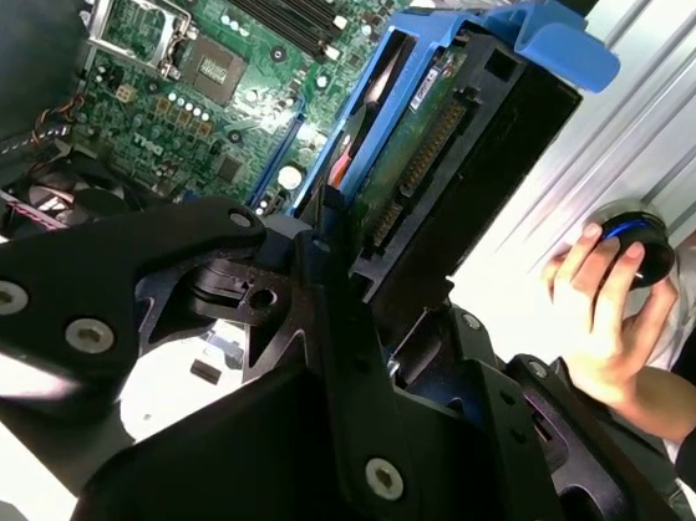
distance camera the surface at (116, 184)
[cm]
37.1

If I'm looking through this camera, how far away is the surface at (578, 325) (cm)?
43.6

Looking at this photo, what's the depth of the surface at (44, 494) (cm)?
6.2

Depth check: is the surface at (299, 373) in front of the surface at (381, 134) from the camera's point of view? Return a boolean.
True

